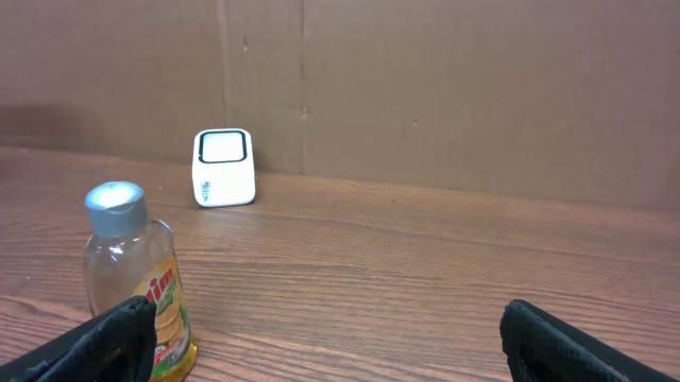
> How far forward must the end effector still travel before its fingertips come level with the bottle (metres)?
around 0.103 m
> Is the label at [159, 287] positioned to the left or right of the gripper in this frame?
left
> I need to center on the bottle. Shift left or right?
left
